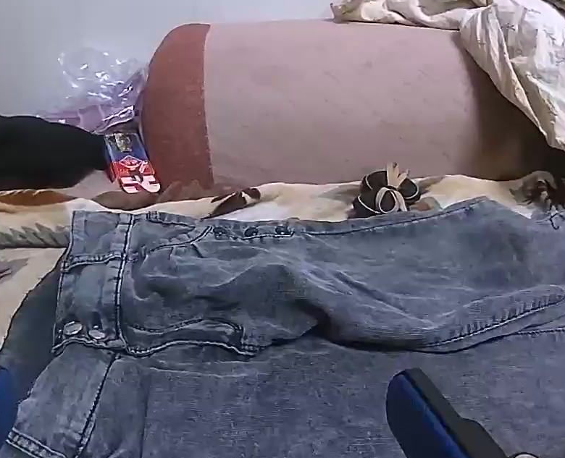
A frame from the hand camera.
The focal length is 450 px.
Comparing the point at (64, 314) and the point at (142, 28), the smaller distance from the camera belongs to the point at (64, 314).
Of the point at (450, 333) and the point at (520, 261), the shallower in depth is the point at (450, 333).
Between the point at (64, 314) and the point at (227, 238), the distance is 17.9cm.
